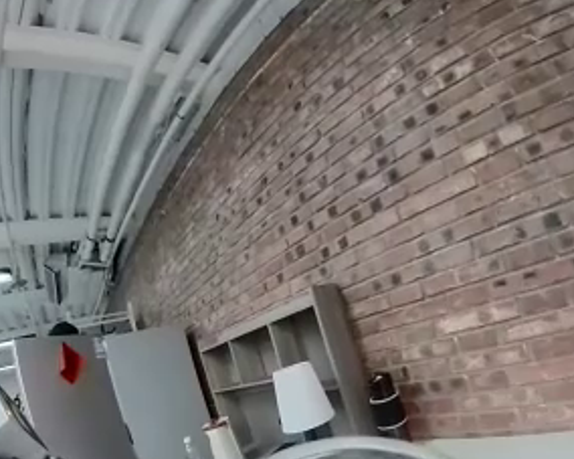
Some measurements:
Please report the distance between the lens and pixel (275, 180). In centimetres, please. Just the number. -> 133.2
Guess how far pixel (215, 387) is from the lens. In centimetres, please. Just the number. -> 141.6
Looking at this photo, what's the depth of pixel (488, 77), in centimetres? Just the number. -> 70.9
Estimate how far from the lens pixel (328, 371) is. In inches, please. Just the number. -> 40.1
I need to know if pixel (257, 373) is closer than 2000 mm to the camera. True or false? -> True.
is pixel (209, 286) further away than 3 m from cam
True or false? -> False.
